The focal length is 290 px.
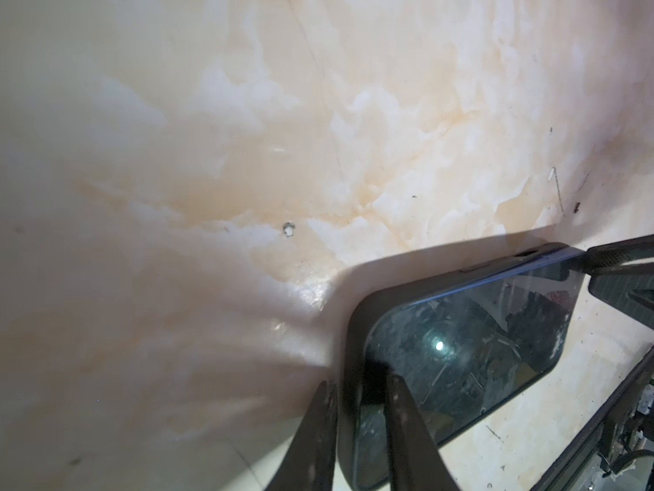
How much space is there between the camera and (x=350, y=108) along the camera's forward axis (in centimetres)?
8.0

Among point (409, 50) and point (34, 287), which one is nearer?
point (34, 287)

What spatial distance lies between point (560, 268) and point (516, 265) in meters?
0.038

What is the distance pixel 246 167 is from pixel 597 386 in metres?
0.360

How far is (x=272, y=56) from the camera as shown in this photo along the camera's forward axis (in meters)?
0.069

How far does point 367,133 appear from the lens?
84 millimetres

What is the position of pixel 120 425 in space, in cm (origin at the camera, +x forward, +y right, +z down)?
(7.4, -4.6, 3.8)

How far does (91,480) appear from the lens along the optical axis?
0.074 metres

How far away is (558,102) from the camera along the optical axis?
126 mm

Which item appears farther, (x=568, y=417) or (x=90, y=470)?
(x=568, y=417)

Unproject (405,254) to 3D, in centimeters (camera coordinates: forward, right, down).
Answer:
(10.2, 2.9, 0.3)

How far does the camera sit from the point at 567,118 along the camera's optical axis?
0.133 m

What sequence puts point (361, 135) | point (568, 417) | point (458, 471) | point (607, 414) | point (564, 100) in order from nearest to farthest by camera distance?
point (361, 135) < point (564, 100) < point (458, 471) < point (568, 417) < point (607, 414)

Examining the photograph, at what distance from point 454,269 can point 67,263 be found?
117 mm

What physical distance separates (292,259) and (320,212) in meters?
0.015

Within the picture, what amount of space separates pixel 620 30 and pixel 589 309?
17.5 centimetres

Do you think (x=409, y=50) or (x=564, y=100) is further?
(x=564, y=100)

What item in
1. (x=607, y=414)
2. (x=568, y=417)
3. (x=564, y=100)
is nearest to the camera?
(x=564, y=100)

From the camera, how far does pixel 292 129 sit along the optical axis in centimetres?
7.5

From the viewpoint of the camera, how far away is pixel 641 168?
0.643 feet

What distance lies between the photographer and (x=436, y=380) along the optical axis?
0.359 feet

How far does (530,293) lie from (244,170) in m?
0.133

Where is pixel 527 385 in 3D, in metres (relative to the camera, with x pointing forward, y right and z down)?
(0.150, 0.110, 0.071)
